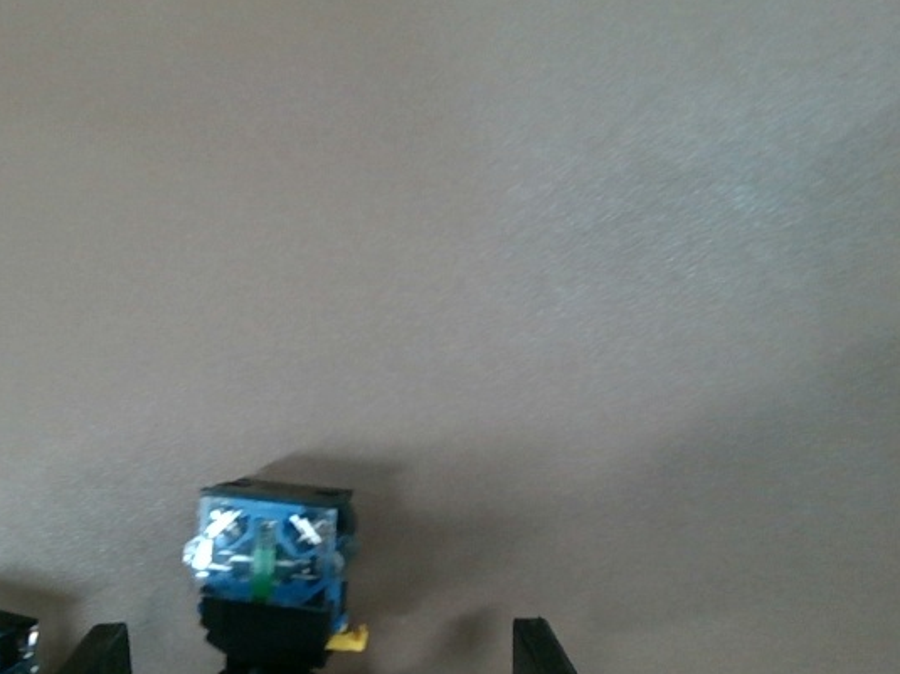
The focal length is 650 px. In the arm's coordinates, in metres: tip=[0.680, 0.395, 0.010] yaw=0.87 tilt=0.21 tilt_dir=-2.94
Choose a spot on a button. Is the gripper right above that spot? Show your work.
Button: at (266, 604)
Where the gripper would land: (322, 632)
Error right in the image ≈ -0.009 m
Error up in the image ≈ 0.012 m
Image right, in the arm's axes = (cos(yaw), sin(yaw)) = (cos(0.87), sin(0.87)) = (0.645, 0.764)
Image up, in the arm's axes = (-sin(yaw), cos(yaw)) = (-0.764, 0.645)
Move = error right × image right + error up × image up = -0.009 × (0.645, 0.764) + 0.012 × (-0.764, 0.645) = (-0.015, 0.001) m
Target = tip + move = (0.680, 0.395) + (-0.015, 0.001) = (0.665, 0.396) m
Length of the move = √((-0.015)² + 0.001²) = 0.015 m
Lined up (within 0.02 m)? 0.015 < 0.02, so yes
